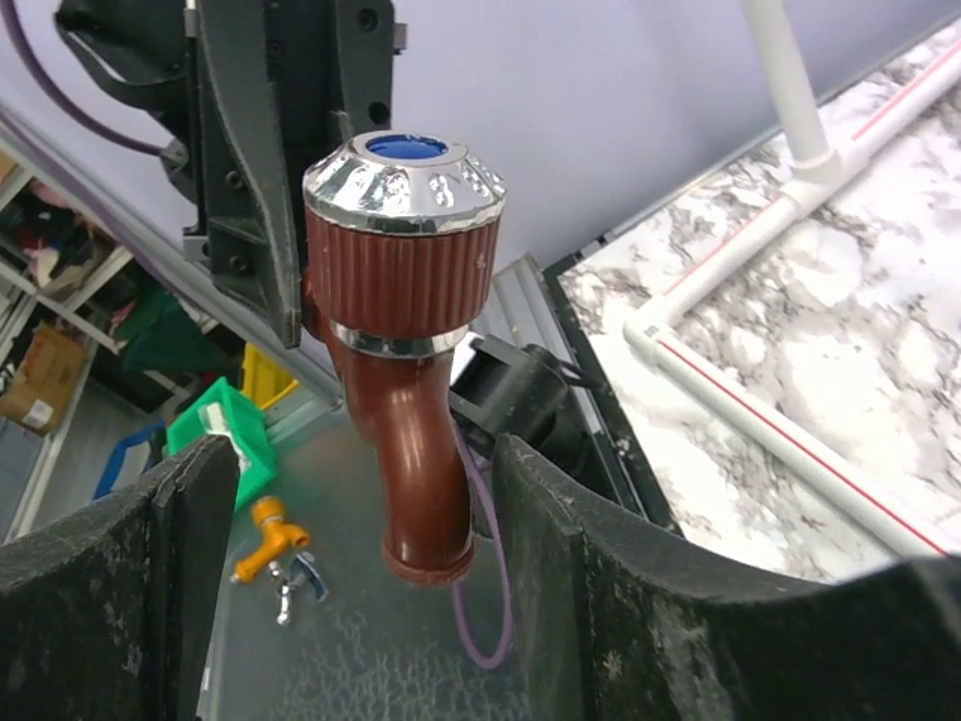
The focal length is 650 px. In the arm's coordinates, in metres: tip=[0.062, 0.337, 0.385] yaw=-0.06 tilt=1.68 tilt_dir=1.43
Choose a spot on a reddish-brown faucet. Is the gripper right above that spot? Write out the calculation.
Reddish-brown faucet: at (406, 199)
Where the gripper would land: (362, 447)
Error right in the picture ≈ 0.044 m
Error up in the picture ≈ 0.003 m
Picture right, in the arm's axes = (cos(yaw), sin(yaw)) = (cos(-0.06), sin(-0.06)) = (0.998, -0.060)
Picture up, in the arm's axes = (-sin(yaw), cos(yaw)) = (0.060, 0.998)
Move = error right · picture right + error up · picture up = 0.044 · (0.998, -0.060) + 0.003 · (0.060, 0.998) = (0.044, 0.000) m
New position = tip + move = (0.062, 0.337) + (0.044, 0.000) = (0.106, 0.337) m
Distance to move = √(0.044² + 0.000²) = 0.044 m
Lined up (within 0.02 m)? 0.044 ≥ 0.02, so no
